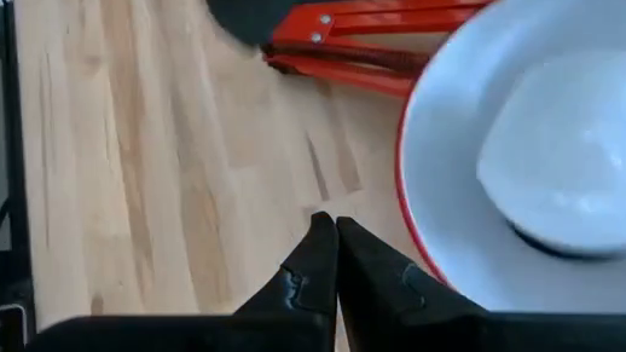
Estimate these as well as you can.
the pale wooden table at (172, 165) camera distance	29.1 cm
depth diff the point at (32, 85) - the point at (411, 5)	10.2 cm
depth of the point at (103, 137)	31.1 cm
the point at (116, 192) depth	29.9 cm
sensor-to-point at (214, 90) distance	29.3 cm
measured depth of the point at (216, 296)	26.6 cm
